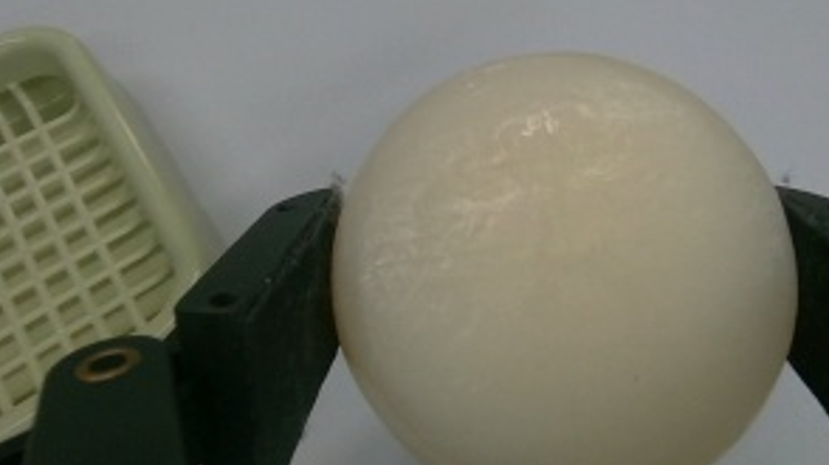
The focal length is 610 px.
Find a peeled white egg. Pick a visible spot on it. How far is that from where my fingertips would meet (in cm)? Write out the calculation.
Where the fingertips would meet: pixel (540, 232), depth ≈ 11.4 cm
Peeled white egg: pixel (565, 257), depth ≈ 7.6 cm
Forward = object depth - fingertip depth = 7.6 - 11.4 = -3.8 cm
Right of the fingertips ≈ 0.0 cm
Down from the fingertips ≈ 0.1 cm
Straight-line distance = √(forward² + right² + down²) = √((-3.8)² + 0.0² + 0.1²) = 3.8 cm
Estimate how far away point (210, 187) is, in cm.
20.0
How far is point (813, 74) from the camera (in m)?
0.226
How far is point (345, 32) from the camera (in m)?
0.233
